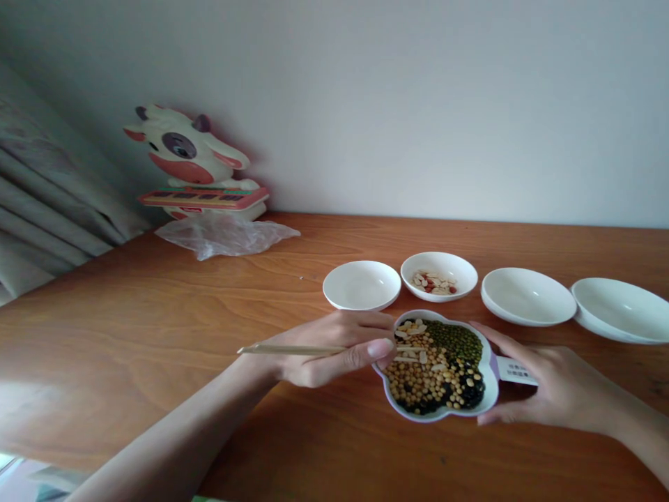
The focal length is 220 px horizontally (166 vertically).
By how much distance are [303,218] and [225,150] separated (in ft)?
0.78

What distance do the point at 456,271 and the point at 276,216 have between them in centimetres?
49.2

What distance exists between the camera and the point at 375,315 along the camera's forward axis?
211mm

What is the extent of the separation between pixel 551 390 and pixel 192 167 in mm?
767

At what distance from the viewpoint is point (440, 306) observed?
339mm

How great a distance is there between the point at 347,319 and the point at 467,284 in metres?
0.23

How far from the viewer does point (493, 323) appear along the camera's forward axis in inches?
11.12

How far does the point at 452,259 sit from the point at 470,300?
0.10 m

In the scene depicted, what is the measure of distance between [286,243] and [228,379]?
35.5cm

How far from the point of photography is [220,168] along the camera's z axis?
1.799 feet

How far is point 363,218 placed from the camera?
561 millimetres

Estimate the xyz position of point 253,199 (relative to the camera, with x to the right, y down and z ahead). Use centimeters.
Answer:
(-18.4, -16.2, 56.4)

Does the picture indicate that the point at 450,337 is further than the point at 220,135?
No

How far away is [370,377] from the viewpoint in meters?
0.26

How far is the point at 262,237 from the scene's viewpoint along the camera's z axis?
0.50 metres

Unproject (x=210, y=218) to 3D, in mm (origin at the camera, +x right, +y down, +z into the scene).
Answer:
(-280, -99, 578)

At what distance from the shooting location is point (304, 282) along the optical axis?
420 mm

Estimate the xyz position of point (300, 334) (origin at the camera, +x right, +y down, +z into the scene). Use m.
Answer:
(-0.030, 0.104, 0.215)

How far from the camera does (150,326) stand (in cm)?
39.3
